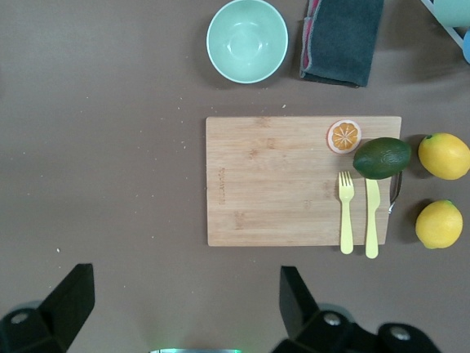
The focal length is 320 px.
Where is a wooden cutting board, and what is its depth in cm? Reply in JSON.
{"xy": [272, 168], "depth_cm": 55.0}
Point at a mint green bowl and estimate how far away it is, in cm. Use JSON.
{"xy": [247, 36], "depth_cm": 50.0}
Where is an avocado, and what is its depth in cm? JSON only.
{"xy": [382, 157], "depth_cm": 48.3}
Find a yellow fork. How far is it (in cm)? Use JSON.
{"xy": [345, 185], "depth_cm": 54.3}
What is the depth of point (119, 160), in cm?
56.5
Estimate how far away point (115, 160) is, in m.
0.565
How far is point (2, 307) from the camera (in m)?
0.642
